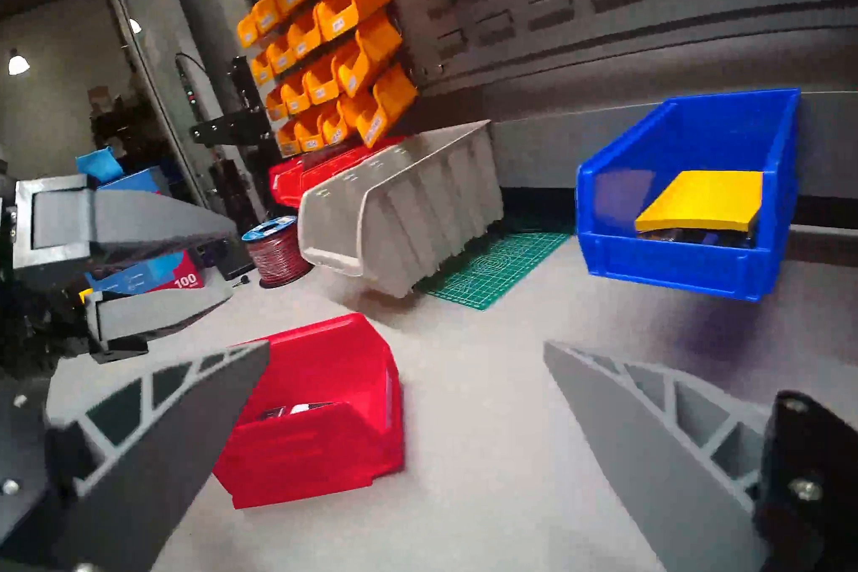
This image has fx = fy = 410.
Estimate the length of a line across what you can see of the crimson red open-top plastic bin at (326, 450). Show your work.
Physical size ≈ 12.6 cm
Edges: (287, 331), (320, 494)
Apparent size = sqrt((320 - 287)^2 + (494 - 331)^2) = 166 px
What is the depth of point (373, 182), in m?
0.547
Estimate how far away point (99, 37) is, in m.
2.194
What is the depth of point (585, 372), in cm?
9.1
